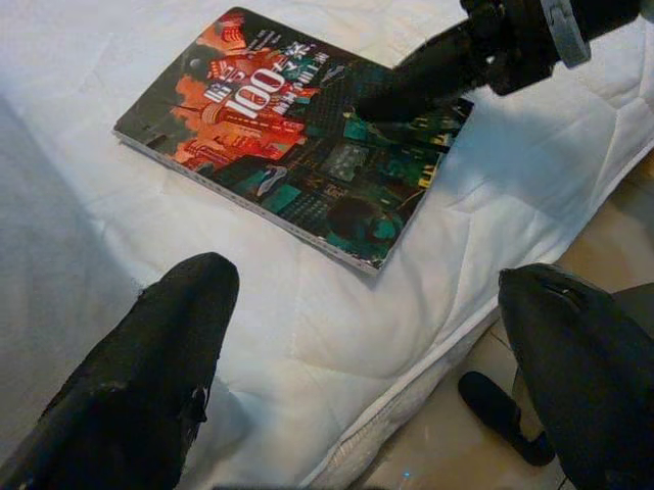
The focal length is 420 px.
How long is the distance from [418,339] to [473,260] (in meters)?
0.069

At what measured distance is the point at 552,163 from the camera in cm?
32.8

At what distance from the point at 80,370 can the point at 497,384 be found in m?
0.815

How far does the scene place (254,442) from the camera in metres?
0.224

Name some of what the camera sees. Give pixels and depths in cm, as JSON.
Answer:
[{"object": "book", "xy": [276, 132], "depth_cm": 28.0}]

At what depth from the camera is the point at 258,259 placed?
25.5cm

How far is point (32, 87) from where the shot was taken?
32.9 centimetres

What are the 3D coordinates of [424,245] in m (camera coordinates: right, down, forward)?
(0.061, 0.000, 0.279)

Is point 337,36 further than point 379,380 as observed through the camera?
Yes

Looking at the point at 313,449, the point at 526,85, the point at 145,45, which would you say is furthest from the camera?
the point at 145,45

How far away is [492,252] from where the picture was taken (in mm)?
304

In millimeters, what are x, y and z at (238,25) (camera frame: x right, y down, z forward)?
(-70, -164, 313)

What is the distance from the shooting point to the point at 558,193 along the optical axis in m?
0.333

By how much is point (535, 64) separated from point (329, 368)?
0.189m

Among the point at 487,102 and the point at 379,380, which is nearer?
the point at 379,380

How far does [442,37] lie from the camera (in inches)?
8.32

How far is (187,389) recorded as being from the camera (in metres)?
0.075

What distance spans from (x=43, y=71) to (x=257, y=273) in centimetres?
25.9
